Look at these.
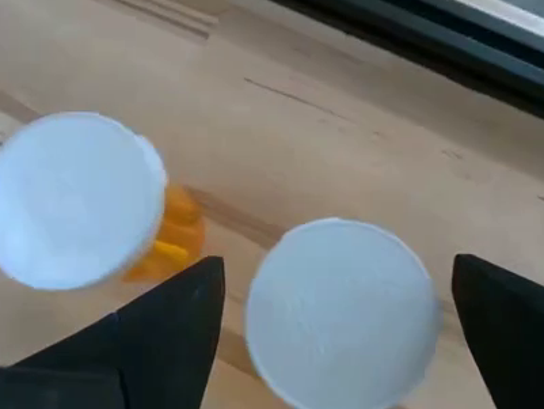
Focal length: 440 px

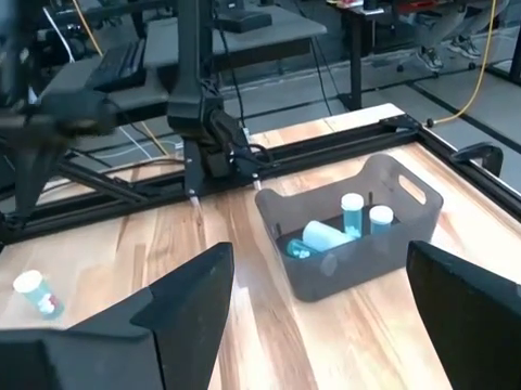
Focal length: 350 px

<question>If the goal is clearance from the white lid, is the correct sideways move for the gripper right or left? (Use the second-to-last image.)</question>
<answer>right</answer>
